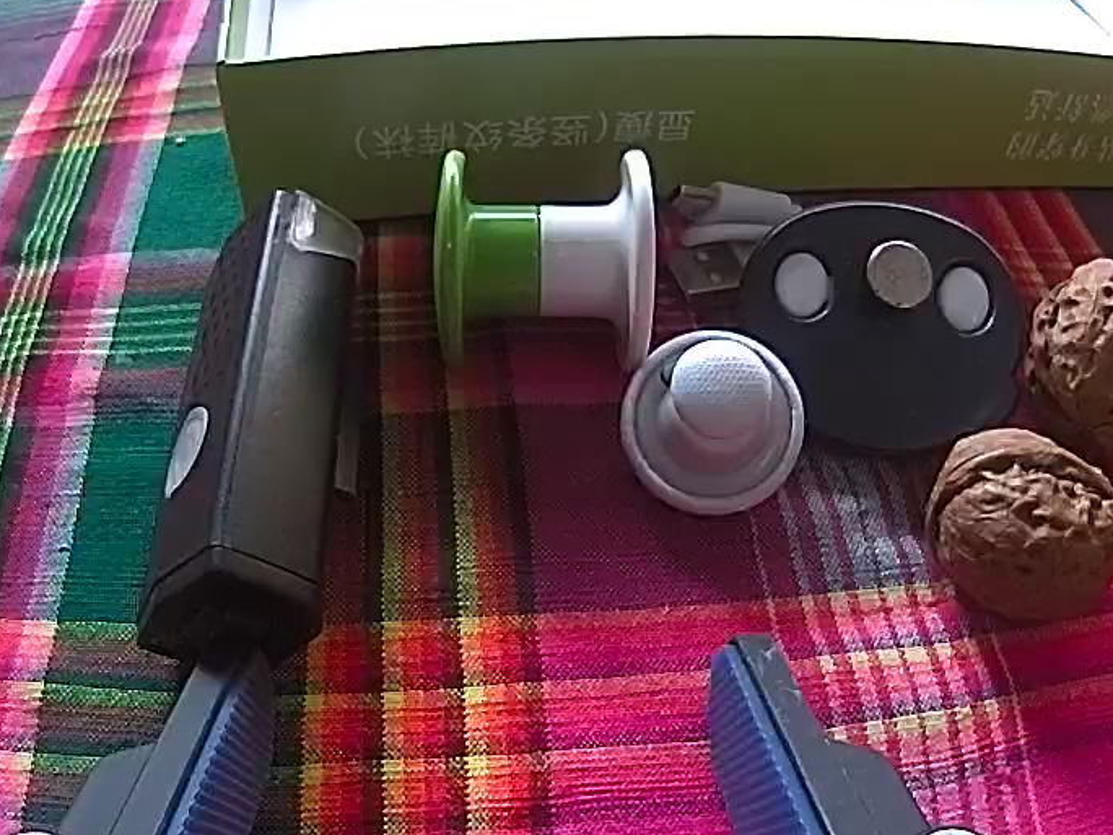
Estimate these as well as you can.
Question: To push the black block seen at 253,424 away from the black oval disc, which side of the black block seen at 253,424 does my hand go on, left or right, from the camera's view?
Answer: right

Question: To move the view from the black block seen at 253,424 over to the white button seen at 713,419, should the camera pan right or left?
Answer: right

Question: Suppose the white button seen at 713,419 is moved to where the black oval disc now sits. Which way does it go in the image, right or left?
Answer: right

